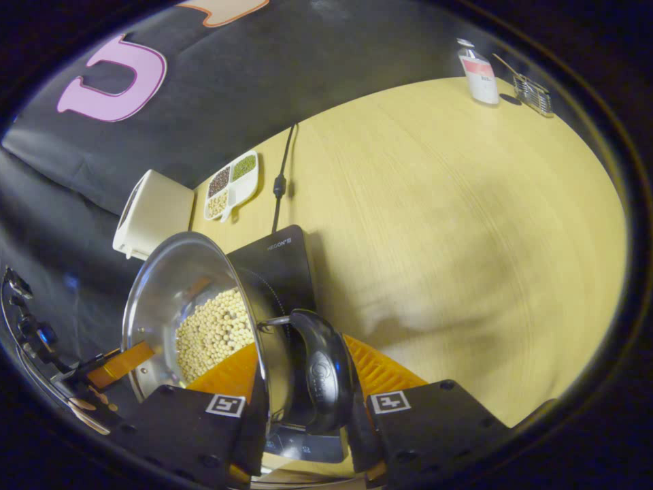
**Estimate depth: the spot at pixel column 463, row 212. Report lengths in centimeters. Leave out the unit.**
16.5

**Estimate depth: the spot at pixel column 222, row 371. Report lengths in centimeters. Leave out the unit.**
8.4

**Estimate depth: the spot at pixel column 247, row 403. Report lengths in centimeters. Leave out the unit.**
6.0

**Estimate depth: the spot at pixel column 346, row 254. Report lengths in centimeters. Leave out the unit.**
19.8

